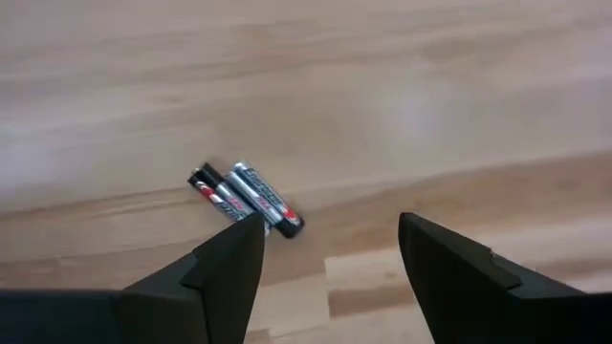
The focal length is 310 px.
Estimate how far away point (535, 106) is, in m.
0.17
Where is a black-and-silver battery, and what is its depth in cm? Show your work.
Position in the image: (292, 225)
Edges: (235, 164), (298, 232)
Size in the image = √((298 - 235)² + (232 - 164)²) = 93 px
Real size ≈ 5.0 cm
Distance = focal length · real size / size in the image = 310 · 5.0 / 93 = 16.7 cm
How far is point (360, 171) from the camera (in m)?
0.18
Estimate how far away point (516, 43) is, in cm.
16.4
